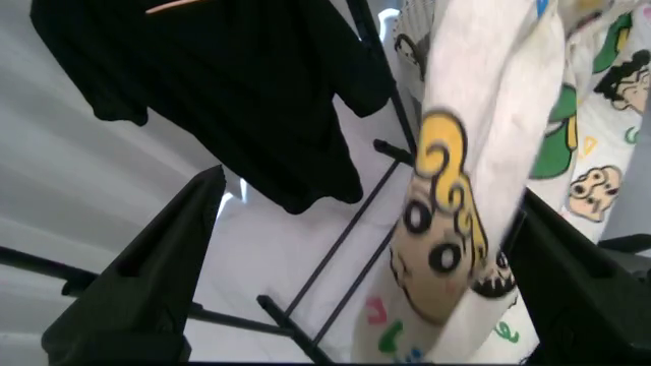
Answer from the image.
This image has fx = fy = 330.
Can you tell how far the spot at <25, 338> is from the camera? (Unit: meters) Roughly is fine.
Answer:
1.13 meters
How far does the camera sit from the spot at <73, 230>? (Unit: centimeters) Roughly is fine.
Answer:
109 centimeters
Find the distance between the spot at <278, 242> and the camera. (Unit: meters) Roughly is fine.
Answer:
1.29 meters
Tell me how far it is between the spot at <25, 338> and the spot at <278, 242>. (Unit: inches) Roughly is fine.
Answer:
36 inches
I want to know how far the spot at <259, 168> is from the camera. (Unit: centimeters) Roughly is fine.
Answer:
74 centimeters
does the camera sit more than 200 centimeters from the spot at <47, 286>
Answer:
no
